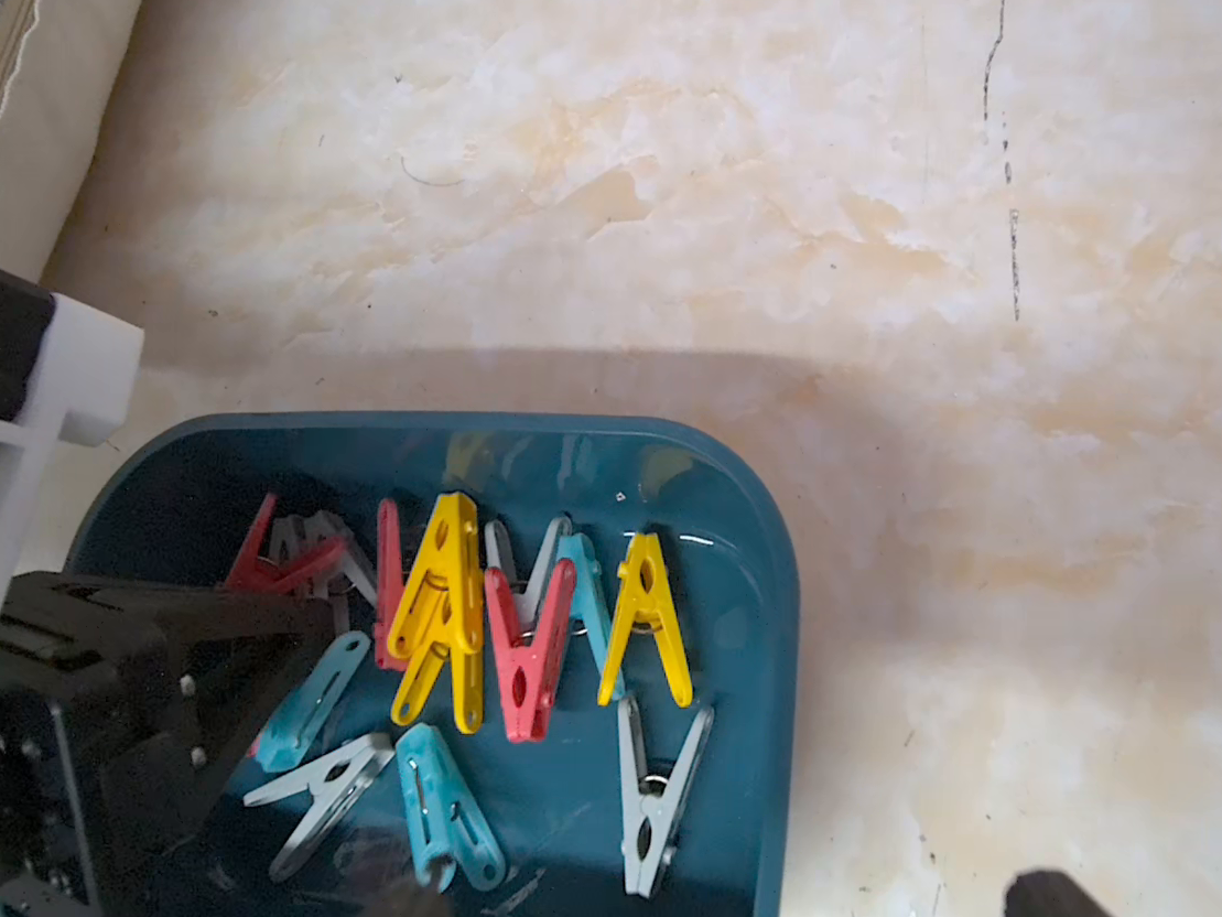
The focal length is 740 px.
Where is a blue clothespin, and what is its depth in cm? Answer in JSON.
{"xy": [449, 831], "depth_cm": 24.1}
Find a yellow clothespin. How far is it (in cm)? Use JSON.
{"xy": [647, 596], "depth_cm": 24.9}
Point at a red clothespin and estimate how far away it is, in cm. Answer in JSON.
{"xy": [529, 666], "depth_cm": 23.9}
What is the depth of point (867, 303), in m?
0.28
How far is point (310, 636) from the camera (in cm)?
25.7
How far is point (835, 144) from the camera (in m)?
0.30
